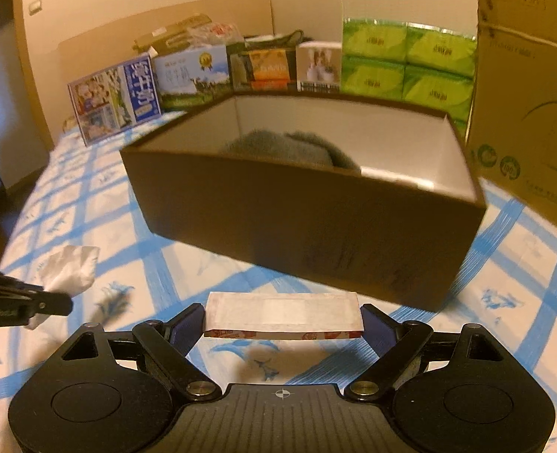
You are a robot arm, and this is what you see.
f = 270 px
Depth-wise, pixel <439, 53> exceeds pixel <465, 244> by 19cm.
Pixel <466, 110> and pixel <498, 226> differ in depth, and the closer of them is pixel <498, 226>.
Between pixel <395, 366> and pixel <326, 10>, the more distant from the lens is pixel <326, 10>.
Pixel <96, 213> has a depth from the camera of 39cm.
distance from pixel <395, 366> to pixel <439, 53> is roughly 51cm
A string stretched from pixel <96, 213> to pixel <466, 110> would measure 65cm.
